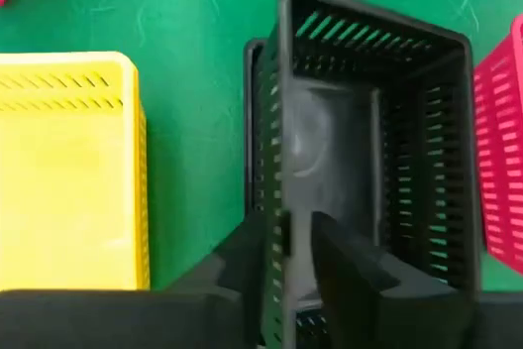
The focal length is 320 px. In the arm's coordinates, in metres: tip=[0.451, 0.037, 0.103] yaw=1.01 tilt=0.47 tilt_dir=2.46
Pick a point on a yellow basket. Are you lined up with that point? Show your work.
Yellow basket: at (40, 171)
Going straight down, the gripper lands at: (289, 229)
Error right in the picture ≈ -0.137 m
Error up in the picture ≈ 0.031 m
Picture right, in the arm's axes = (cos(yaw), sin(yaw)) = (cos(1.01), sin(1.01)) = (0.532, 0.847)
Picture up, in the arm's axes = (-sin(yaw), cos(yaw)) = (-0.847, 0.532)
Move = error right × picture right + error up × picture up = -0.137 × (0.532, 0.847) + 0.031 × (-0.847, 0.532) = (-0.099, -0.100) m
New position = tip + move = (0.451, 0.037) + (-0.099, -0.100) = (0.352, -0.063) m
Length of the move = √((-0.099)² + (-0.100)²) = 0.141 m
Lined up (within 0.02 m)? 0.141 ≥ 0.02, so no
